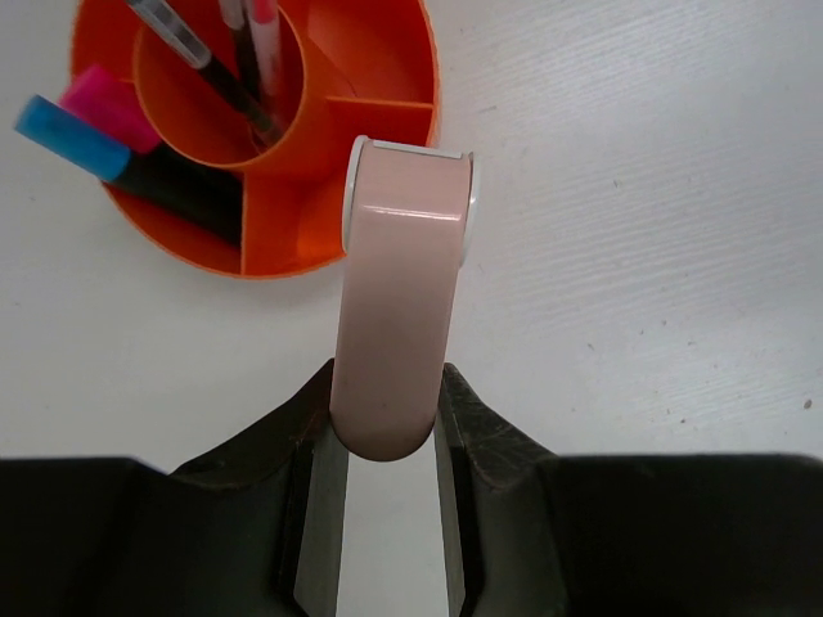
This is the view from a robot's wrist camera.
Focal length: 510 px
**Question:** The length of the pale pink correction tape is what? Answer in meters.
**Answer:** It's 0.067 m long.

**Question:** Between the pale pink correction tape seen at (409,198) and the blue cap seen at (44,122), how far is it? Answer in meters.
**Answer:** Just about 0.164 m.

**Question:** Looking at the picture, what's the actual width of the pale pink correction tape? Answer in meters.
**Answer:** 0.021 m wide.

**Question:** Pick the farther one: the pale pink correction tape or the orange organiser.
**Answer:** Farther: the orange organiser

